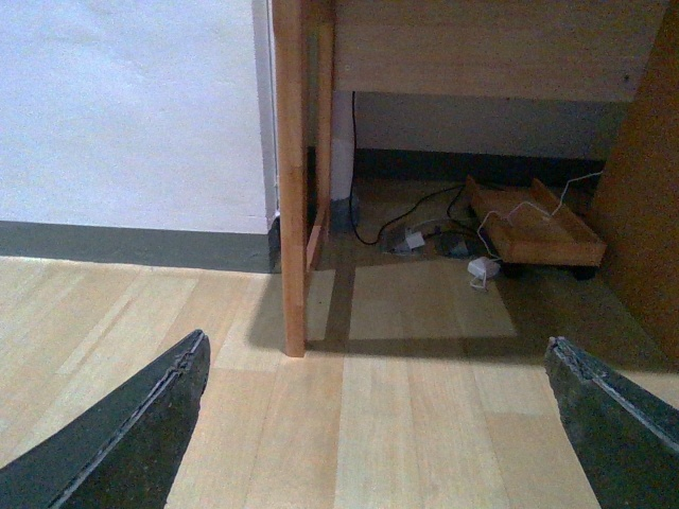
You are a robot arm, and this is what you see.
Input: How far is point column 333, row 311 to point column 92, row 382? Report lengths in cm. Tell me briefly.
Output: Best guess: 47 cm.
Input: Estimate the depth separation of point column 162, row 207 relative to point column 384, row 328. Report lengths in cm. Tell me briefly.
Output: 32 cm farther.
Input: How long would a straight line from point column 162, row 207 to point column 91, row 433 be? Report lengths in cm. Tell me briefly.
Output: About 124 cm, straight-line.
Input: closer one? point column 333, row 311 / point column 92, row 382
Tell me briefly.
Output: Point column 92, row 382.
